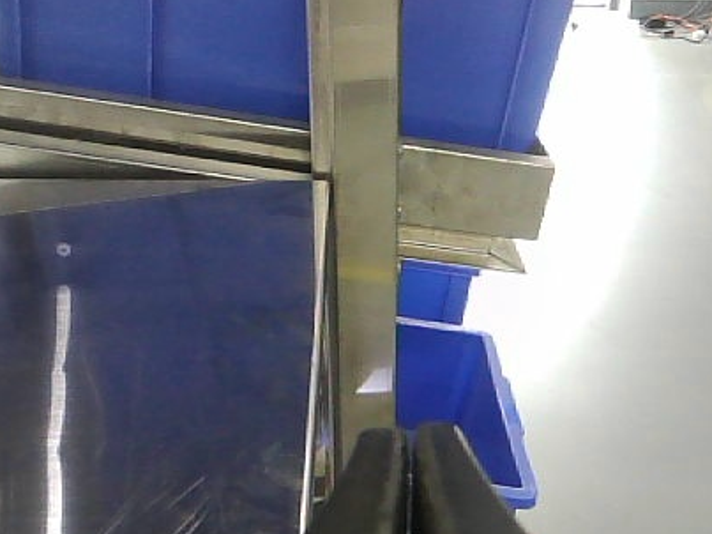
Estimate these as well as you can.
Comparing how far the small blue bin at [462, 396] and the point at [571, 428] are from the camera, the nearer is the small blue bin at [462, 396].
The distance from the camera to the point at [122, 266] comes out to 1.7 ft.
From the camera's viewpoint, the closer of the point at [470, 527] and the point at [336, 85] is the point at [470, 527].
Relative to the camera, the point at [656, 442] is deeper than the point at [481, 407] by 1.4 ft.
